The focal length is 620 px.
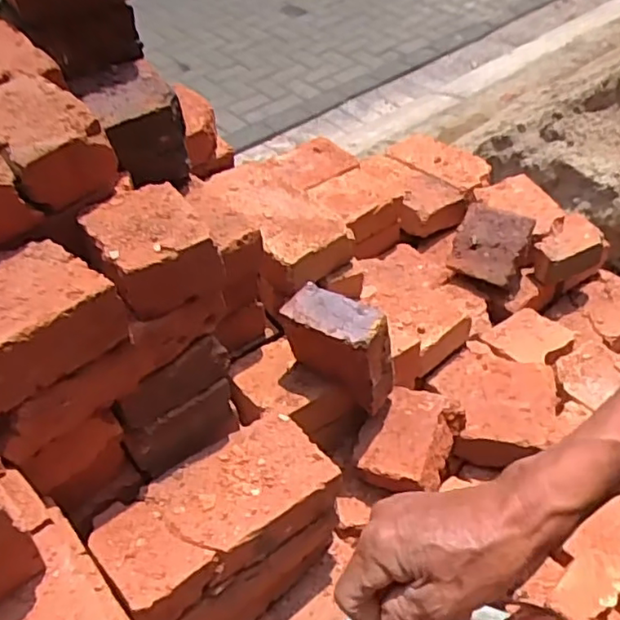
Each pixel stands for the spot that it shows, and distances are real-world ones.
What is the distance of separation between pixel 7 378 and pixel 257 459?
0.221 metres

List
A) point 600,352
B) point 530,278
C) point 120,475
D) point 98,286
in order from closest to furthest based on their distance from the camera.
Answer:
point 98,286 → point 120,475 → point 600,352 → point 530,278

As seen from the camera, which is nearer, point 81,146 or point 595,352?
point 81,146

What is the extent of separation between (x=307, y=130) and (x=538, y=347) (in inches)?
67.80

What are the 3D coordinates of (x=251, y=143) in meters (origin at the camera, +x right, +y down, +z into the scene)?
(-0.209, -0.597, 2.228)

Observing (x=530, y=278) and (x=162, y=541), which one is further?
(x=530, y=278)

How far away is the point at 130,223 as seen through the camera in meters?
0.457

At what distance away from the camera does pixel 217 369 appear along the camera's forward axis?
519 millimetres

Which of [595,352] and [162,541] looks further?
[595,352]

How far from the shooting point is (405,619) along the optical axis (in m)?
0.355

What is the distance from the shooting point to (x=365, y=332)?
0.554 meters

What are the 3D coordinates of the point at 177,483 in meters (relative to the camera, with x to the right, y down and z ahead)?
(-0.109, 0.143, 0.513)

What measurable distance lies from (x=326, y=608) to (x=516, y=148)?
127.5cm

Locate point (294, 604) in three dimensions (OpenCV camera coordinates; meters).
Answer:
(-0.014, 0.273, 0.577)

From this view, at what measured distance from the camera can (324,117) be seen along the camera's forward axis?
94.07 inches

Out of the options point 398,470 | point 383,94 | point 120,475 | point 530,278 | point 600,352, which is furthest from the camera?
point 383,94

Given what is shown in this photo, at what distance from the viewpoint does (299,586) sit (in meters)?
0.585

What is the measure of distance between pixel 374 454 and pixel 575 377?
284 millimetres

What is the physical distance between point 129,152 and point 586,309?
0.658 meters

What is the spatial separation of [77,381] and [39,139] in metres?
0.174

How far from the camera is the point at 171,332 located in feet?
1.535

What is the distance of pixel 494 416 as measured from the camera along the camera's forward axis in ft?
2.130

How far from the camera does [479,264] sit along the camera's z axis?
843mm
